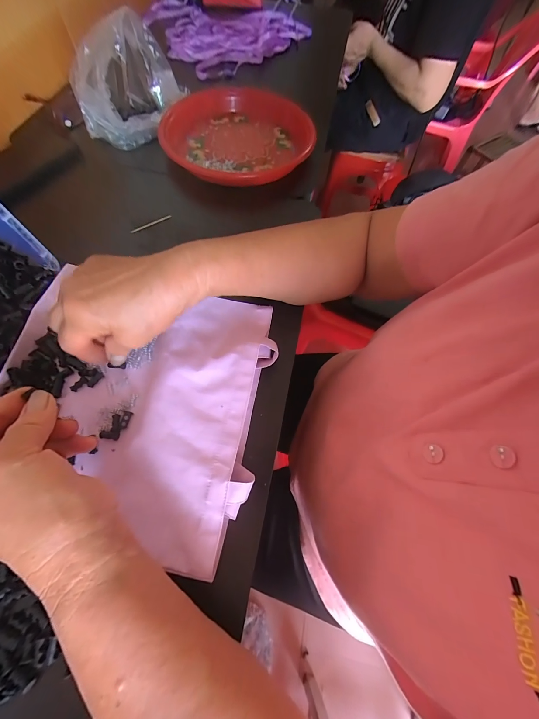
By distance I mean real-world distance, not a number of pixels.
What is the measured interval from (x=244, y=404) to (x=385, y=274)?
7.54 inches

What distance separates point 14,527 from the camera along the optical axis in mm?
145

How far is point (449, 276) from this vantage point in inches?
9.21

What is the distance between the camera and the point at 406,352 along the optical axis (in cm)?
22.7

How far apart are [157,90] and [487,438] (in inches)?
24.06

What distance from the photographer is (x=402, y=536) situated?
0.642 feet

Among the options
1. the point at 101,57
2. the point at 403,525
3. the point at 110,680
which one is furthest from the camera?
the point at 101,57

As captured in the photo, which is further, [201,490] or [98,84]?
[98,84]

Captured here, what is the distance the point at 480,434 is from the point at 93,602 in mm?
238

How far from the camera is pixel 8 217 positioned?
0.895 ft

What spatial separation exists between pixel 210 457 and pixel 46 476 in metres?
0.111

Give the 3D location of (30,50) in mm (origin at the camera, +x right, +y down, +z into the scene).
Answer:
(-402, -520, 472)

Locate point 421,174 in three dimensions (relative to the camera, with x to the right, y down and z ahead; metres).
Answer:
(0.461, -0.560, 0.852)

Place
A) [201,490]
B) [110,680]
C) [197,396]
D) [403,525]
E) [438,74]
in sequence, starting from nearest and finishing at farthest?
[110,680], [403,525], [201,490], [197,396], [438,74]

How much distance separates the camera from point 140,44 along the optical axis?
40.0cm

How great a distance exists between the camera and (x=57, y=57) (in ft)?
1.657

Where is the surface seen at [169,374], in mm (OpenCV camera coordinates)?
(-96, 14, 271)

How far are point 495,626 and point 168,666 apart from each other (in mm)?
170

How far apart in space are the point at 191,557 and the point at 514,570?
20.3 centimetres

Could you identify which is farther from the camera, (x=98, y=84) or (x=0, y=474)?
(x=98, y=84)

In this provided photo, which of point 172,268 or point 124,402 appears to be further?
point 124,402

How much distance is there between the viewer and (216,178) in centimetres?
39.9

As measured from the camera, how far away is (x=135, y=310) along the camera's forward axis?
0.703 ft
